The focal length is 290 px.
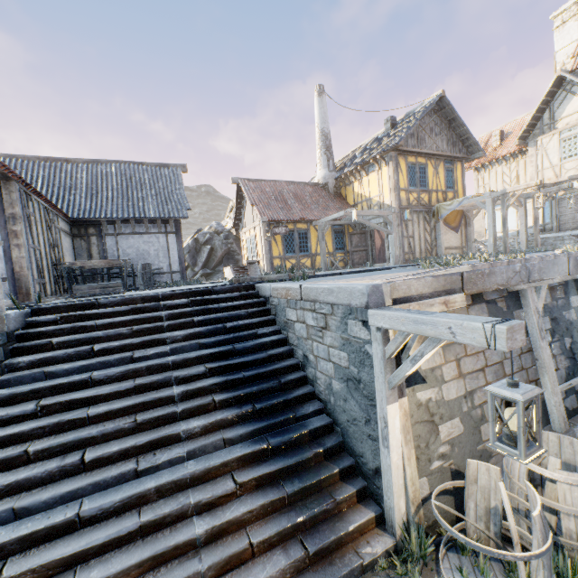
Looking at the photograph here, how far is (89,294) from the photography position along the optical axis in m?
8.51

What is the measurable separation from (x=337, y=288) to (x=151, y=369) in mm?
3364

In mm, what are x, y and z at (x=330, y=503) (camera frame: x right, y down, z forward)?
(538, 2750, 3705)

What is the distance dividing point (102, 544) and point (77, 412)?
1726mm

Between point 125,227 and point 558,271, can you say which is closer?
point 558,271

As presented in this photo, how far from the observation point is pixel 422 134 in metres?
15.6

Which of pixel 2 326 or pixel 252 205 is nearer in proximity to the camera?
pixel 2 326

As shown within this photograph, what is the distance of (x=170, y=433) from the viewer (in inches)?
159

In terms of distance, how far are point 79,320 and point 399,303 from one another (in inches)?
221

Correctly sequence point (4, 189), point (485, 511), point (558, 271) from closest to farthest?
point (485, 511)
point (558, 271)
point (4, 189)

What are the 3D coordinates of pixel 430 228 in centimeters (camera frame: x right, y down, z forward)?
(802, -346, 1639)

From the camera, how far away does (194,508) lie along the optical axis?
11.3 feet

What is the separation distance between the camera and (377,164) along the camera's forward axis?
15.8 meters

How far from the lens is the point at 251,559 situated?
10.6 feet

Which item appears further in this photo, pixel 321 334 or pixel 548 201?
pixel 548 201

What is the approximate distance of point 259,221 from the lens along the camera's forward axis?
1556 centimetres

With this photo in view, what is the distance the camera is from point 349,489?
388cm

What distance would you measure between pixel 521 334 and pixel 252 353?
4243 mm

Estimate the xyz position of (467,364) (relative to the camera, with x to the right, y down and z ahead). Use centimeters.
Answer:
(270, 114, 438)

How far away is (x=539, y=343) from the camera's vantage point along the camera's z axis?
5.02 m

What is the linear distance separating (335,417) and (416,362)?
6.80 ft

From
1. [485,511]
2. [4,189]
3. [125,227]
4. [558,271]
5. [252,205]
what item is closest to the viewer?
[485,511]

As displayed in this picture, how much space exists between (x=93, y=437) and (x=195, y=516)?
67.4 inches
